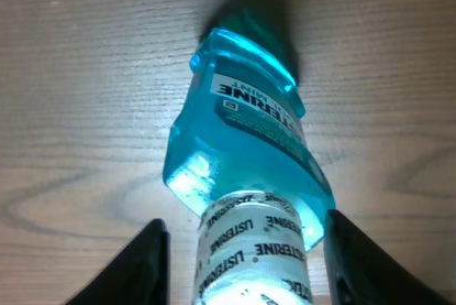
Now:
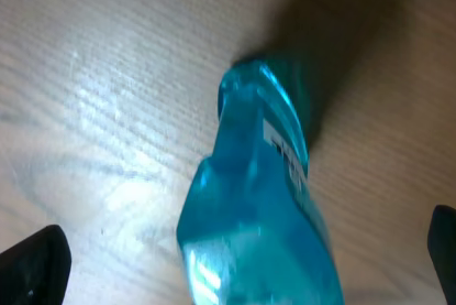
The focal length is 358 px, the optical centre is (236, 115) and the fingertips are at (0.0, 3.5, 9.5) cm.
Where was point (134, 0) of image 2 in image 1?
[99, 48]
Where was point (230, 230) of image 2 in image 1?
[188, 155]
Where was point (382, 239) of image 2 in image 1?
[405, 110]
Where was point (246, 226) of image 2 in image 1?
[196, 148]
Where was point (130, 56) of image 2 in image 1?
[122, 87]
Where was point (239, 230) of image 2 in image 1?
[194, 152]
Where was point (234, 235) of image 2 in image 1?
[191, 156]
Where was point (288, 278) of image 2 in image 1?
[239, 171]
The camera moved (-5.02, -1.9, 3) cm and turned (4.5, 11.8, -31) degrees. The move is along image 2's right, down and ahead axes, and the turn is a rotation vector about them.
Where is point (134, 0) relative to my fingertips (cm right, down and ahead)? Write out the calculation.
In image 1: (99, 48)
Lens distortion: small
Corrected for the turn = (99, 48) rotated by (-4.5, -11.8, 31) degrees = (67, -15)
Parallax in x = 67 − 134 = -67 px
Pixels from centre = 67 − 236 = -169 px
Depth = (focal length × move right − pixels from centre × move ahead) / parallax = (358 × (-5.02) − (-169) × 3) / (-67) = (-1797.16 − (-507)) / (-67) = -1290.16 / (-67) = 19.3 cm
Right of the camera = (x − centre x) × depth / focal length = (134 − 236) × 19.3 / 358 = -5.5 cm
Down from the camera = (y − centre y) × depth / focal length = (0 − 115) × 19.3 / 358 = -6.2 cm
Offset = (right, down, depth) − fingertips = (-5.5, -6.2, 19.3) − (0.0, 3.5, 9.5) = (-5.5, -9.7, 9.8) cm
Is that point where the fingertips would close? no
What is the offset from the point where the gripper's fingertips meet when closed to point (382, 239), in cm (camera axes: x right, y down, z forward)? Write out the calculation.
In image 1: (405, 110)
Lens distortion: small
Corrected for the turn = (405, 110) rotated by (-4.5, -11.8, 31) degrees = (299, 200)
Parallax in x = 299 − 382 = -83 px
Pixels from centre = 299 − 236 = 63 px
Depth = (focal length × move right − pixels from centre × move ahead) / parallax = (358 × (-5.02) − 63 × 3) / (-83) = (-1797.16 − 189) / (-83) = -1986.16 / (-83) = 23.9 cm
Right of the camera = (x − centre x) × depth / focal length = (382 − 236) × 23.9 / 358 = 9.7 cm
Down from the camera = (y − centre y) × depth / focal length = (239 − 115) × 23.9 / 358 = 8.3 cm
Offset = (right, down, depth) − fingertips = (9.7, 8.3, 23.9) − (0.0, 3.5, 9.5) = (9.7, 4.8, 14.4) cm
Is that point where the fingertips would close? no
